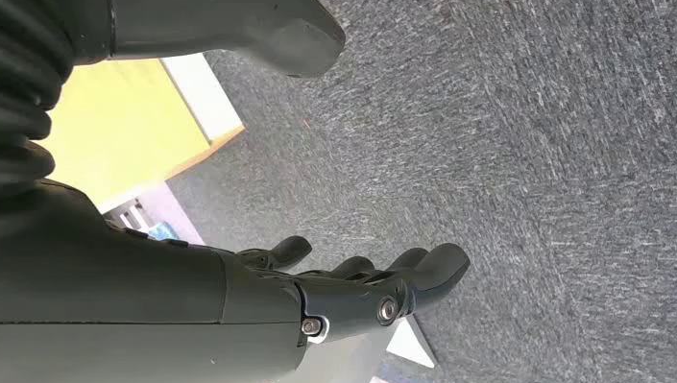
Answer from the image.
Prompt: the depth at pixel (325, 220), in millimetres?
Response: 1353 mm

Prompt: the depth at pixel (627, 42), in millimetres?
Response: 527 mm

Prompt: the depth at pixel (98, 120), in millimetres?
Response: 1188 mm

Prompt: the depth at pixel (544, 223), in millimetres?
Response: 758 mm

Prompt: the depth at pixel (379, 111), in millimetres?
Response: 912 mm

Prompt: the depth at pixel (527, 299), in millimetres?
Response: 886 mm

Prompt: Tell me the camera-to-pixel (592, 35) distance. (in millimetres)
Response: 551 mm

